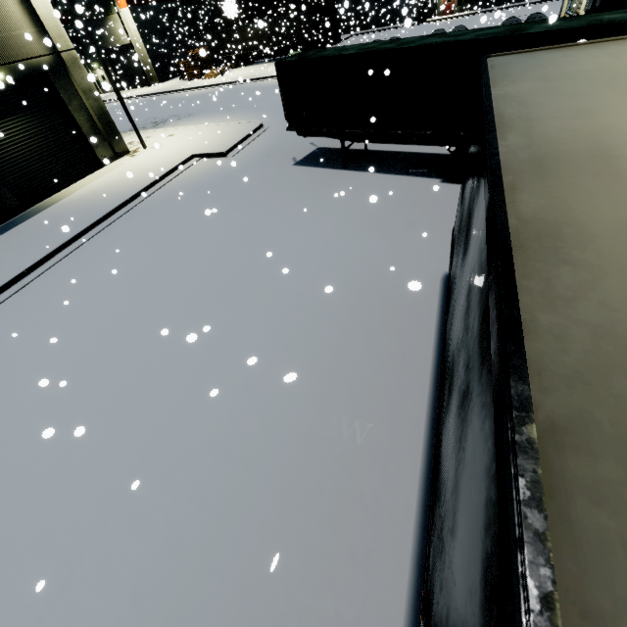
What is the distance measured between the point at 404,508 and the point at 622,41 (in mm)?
6680

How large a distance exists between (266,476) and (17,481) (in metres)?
4.50

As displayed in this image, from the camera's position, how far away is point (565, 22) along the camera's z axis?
25.5 ft

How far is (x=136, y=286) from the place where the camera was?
360 inches

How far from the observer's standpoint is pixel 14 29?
44.5 ft

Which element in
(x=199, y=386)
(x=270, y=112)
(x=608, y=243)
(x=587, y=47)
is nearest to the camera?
(x=608, y=243)

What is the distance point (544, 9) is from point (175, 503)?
12175 millimetres

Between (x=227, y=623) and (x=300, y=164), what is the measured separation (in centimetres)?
1448

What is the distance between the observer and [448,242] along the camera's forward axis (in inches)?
324

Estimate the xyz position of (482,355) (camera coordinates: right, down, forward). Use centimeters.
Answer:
(89, 22, 165)

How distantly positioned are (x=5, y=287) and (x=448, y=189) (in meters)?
14.6

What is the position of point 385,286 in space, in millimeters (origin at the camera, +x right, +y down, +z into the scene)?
(1703, -637, 7414)

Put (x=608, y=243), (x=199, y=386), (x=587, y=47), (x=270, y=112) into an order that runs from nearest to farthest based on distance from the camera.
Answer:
(x=608, y=243) < (x=587, y=47) < (x=199, y=386) < (x=270, y=112)

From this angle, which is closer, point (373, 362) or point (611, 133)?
point (611, 133)

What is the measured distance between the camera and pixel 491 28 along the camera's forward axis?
887 centimetres

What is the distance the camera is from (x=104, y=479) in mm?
5230

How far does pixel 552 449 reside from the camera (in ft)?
2.97

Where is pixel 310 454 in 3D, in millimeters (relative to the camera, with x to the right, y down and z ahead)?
(-54, 2228, 4969)

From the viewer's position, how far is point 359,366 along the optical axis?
5.97m

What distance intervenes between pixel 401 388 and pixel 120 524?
487cm

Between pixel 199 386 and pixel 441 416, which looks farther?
pixel 199 386

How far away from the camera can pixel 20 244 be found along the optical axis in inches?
472

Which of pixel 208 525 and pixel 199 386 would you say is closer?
pixel 208 525
